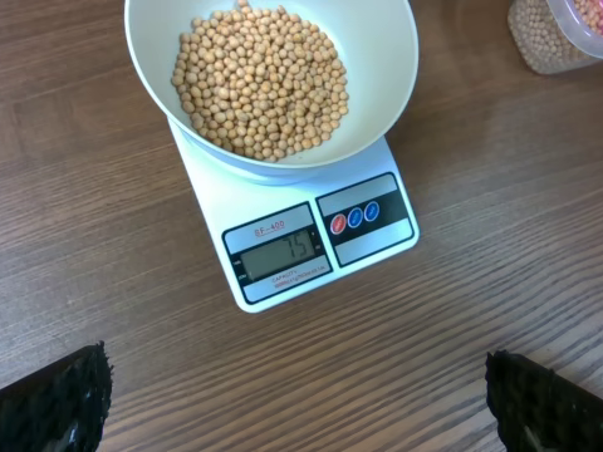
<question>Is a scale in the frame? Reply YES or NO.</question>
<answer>YES.</answer>
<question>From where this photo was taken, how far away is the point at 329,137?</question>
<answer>0.286 meters.</answer>
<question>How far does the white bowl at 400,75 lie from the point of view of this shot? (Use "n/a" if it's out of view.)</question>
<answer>0.251 meters.</answer>
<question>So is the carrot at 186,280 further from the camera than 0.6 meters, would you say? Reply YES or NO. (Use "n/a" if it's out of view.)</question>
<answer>n/a</answer>
